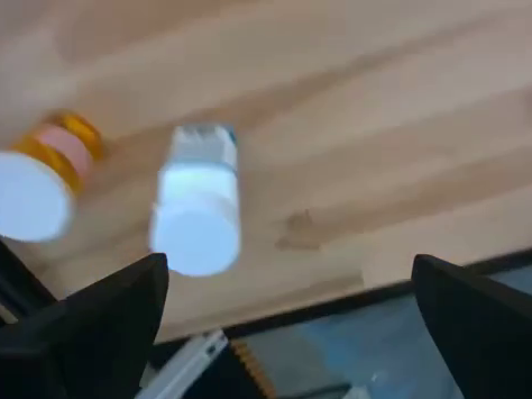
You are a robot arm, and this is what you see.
<question>How wide must the gripper open to fit around the small white-capped bottle seen at (194, 219)?</question>
<answer>3.6 centimeters</answer>
<question>Could you estimate how far the white cap seen at (15, 197) is from the camera?</question>
<answer>15.8 centimeters</answer>
